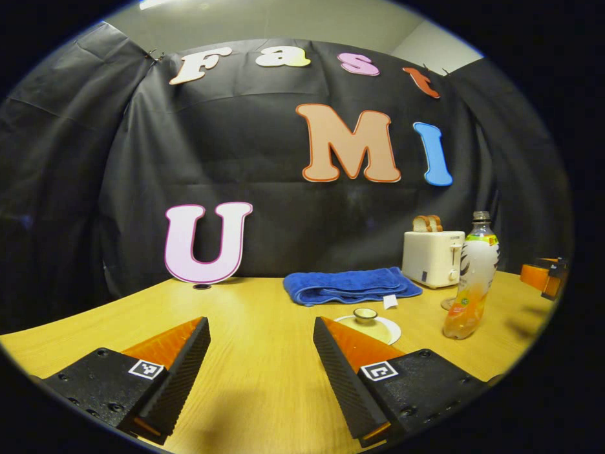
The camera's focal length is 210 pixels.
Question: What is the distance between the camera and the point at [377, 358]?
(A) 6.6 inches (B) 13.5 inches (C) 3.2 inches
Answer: C

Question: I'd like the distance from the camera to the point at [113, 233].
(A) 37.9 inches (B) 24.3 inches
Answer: B

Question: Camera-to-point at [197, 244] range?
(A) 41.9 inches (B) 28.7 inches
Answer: B

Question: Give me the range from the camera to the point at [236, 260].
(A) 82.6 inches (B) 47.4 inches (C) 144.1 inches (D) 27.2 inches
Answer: D

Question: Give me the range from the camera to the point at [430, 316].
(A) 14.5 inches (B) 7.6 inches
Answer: A

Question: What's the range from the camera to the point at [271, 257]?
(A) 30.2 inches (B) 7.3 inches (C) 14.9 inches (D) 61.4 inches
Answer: A

